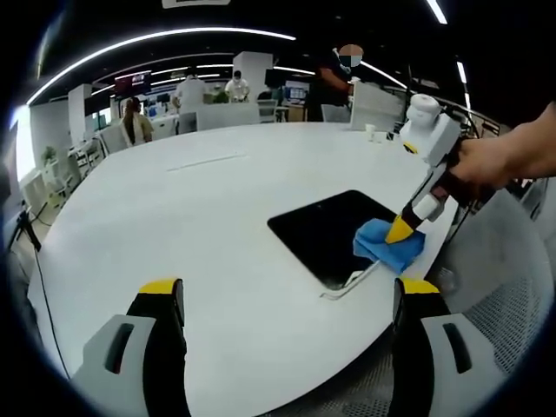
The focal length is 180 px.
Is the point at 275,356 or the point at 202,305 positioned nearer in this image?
the point at 275,356

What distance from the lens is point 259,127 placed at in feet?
3.677

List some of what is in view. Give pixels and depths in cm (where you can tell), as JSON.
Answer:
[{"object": "mirror", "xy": [335, 229]}, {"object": "small cup", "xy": [370, 130], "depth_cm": 106.3}, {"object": "cloth", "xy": [388, 246], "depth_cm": 23.2}, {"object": "table", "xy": [174, 217], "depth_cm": 31.1}]

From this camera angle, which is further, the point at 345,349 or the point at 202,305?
the point at 202,305

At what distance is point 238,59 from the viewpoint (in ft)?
11.123

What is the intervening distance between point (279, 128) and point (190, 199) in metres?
0.915

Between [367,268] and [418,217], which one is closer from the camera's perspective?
[418,217]

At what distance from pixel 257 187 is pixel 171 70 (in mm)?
4937

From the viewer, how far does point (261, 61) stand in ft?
11.551

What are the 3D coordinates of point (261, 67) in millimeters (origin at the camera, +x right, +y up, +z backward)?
(-581, 3582, -3621)

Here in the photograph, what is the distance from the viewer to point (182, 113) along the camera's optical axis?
2.248 m

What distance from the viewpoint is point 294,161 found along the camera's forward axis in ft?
1.927

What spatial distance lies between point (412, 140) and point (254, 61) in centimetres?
499.0

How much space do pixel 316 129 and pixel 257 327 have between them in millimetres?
1187

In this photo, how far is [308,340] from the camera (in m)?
0.152

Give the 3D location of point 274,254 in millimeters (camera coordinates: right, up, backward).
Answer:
(-14, -64, -255)

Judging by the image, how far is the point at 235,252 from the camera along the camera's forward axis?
254mm

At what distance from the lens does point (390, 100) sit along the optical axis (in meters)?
1.336
